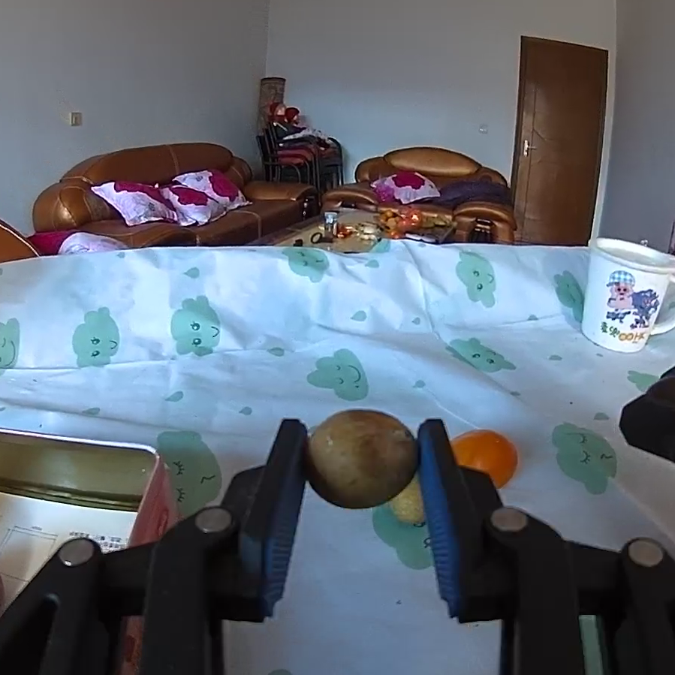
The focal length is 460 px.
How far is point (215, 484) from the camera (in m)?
0.229
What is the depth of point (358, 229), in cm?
220.9
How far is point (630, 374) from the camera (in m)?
0.365
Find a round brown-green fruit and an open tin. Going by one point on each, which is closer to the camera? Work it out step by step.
Round brown-green fruit: at (362, 456), depth ≈ 10.4 cm
Open tin: at (45, 469), depth ≈ 18.9 cm
Comparison: 10.4 < 18.9
Closer to the camera: round brown-green fruit
